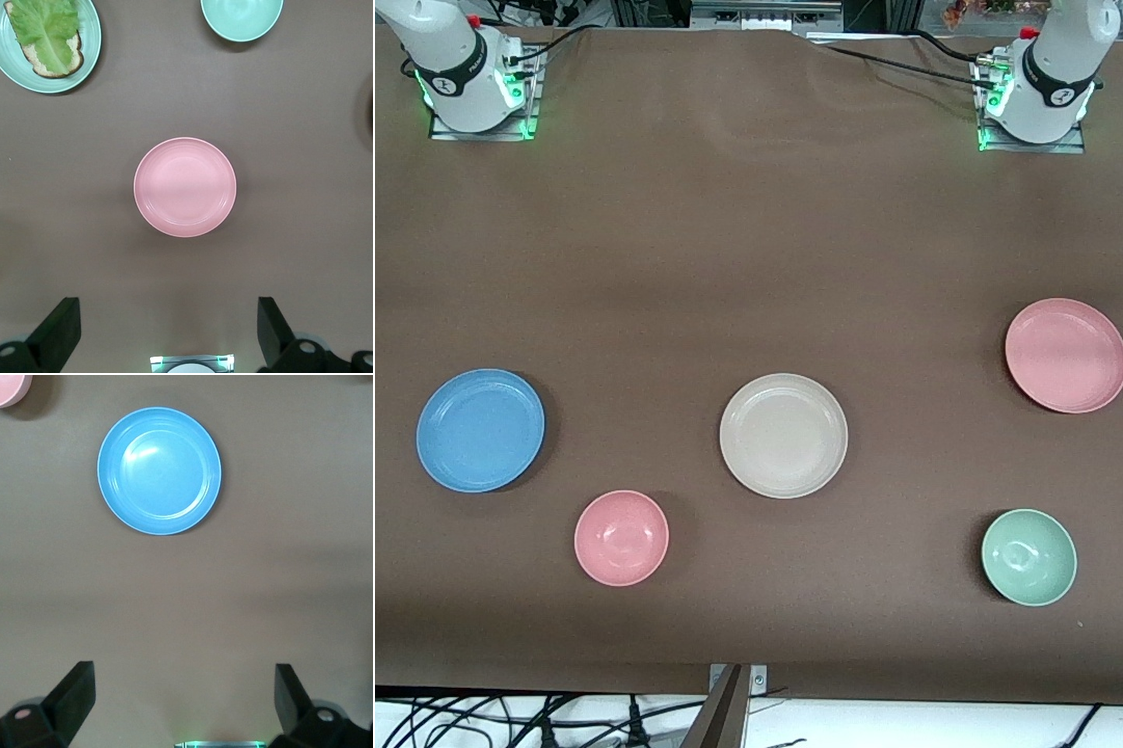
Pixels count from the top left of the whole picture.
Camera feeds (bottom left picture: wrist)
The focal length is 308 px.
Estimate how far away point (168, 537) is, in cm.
53.7
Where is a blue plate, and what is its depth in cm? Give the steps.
Position in the image: (159, 472)
Edge pixels: (159, 407), (159, 535)
Size in pixels = 535 - 407 = 128 px
Actual size ≈ 20.1 cm
Depth = focal length * actual size / size in pixels = 308 * 20.1 / 128 = 48.4 cm
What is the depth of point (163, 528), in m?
0.517
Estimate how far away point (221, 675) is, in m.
0.601
